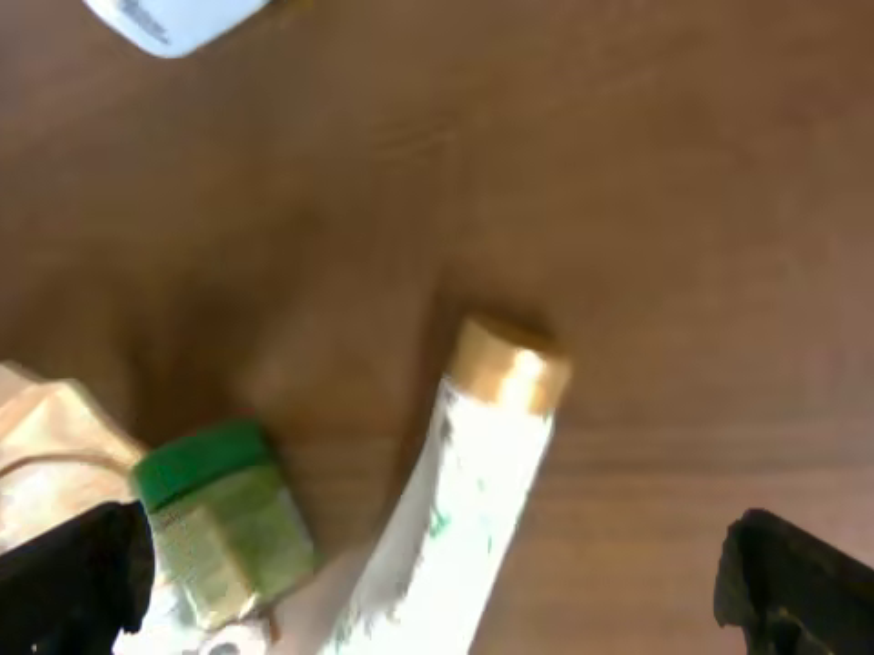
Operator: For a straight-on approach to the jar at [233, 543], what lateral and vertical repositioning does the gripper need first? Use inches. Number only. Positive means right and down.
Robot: [-3.3, +4.8]
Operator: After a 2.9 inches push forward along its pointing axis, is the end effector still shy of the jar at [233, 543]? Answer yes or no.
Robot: yes
